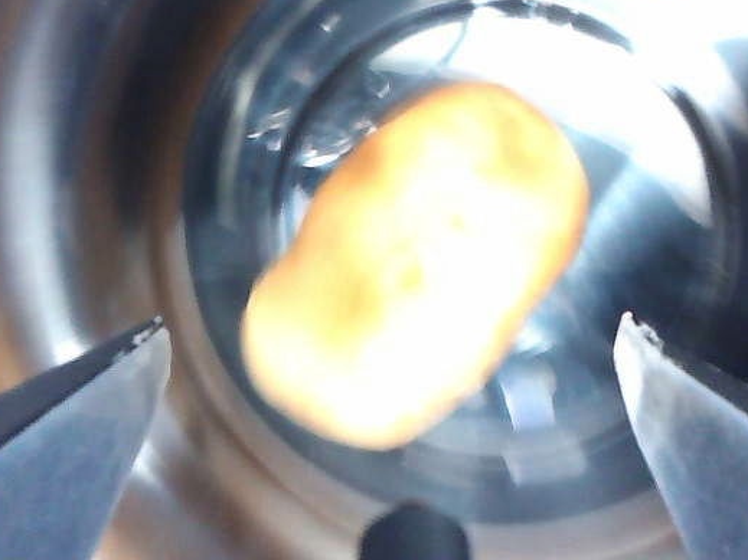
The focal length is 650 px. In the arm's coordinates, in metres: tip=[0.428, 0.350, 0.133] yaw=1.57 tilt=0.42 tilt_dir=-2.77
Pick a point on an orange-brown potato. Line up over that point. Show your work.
Orange-brown potato: pixel (417, 259)
Spot straight below the gripper: (414, 364)
Gap right in the image: about 0.000 m
Gap up in the image: about 0.021 m
Image right, in the arm's axes = (cos(yaw), sin(yaw)) = (cos(1.57), sin(1.57)) = (0.001, 1.000)
Image up, in the arm's axes = (-sin(yaw), cos(yaw)) = (-1.000, 0.001)
Move = gap right * image right + gap up * image up = 0.000 * (0.001, 1.000) + 0.021 * (-1.000, 0.001) = (-0.021, 0.000) m
Target = tip + move = (0.428, 0.350) + (-0.021, 0.000) = (0.407, 0.350) m
Distance to move = sqrt((-0.021)^2 + 0.000^2) = 0.021 m
Already lined up (within 0.02 m)? 0.021 >= 0.02, so no
